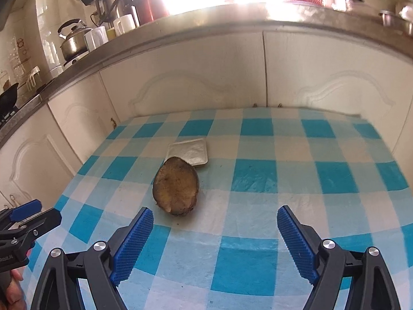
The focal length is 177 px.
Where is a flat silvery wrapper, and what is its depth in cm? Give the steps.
Location: (189, 150)
Edge pixels: (165, 155), (207, 150)
Span in the image = √((207 - 165)² + (155 - 150)²) = 42 px
Actual span ≈ 6.3 cm
Depth = focal length · actual span / span in the image = 177 · 6.3 / 42 = 26.5 cm
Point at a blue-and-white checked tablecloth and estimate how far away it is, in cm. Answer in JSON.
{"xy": [244, 258], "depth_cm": 14.3}
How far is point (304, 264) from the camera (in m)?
0.067
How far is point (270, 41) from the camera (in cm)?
25.0
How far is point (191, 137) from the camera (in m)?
0.300
